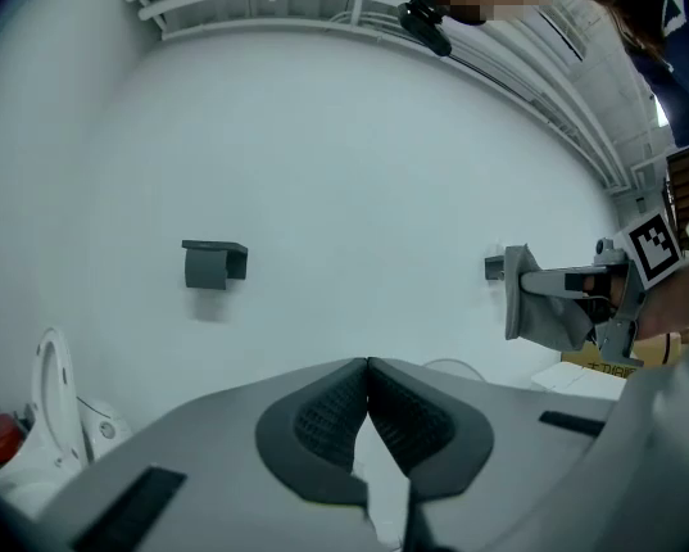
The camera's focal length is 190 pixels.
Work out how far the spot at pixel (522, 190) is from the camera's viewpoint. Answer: Maybe 98.9 centimetres.
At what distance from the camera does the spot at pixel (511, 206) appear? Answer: The depth is 94.5 centimetres.
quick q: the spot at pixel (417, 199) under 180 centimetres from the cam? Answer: Yes
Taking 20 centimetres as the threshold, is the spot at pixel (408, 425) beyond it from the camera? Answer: No
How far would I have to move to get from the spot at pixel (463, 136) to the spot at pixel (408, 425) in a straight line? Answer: 151.9 centimetres or so.
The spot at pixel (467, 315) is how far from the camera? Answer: 78.7 centimetres.
